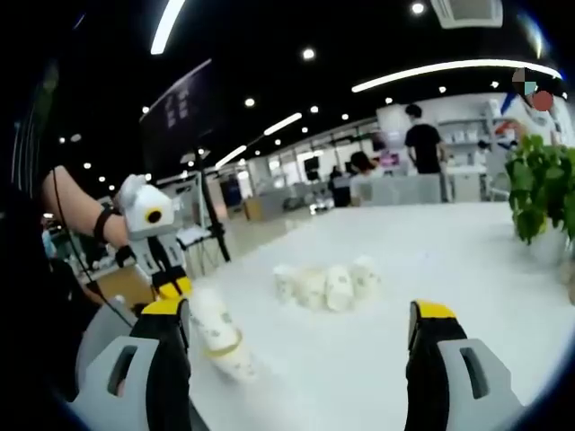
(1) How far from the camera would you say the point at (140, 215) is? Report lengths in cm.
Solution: ~18.7cm
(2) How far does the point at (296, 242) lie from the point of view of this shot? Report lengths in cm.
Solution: ~83.3cm
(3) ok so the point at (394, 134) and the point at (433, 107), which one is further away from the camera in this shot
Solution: the point at (433, 107)
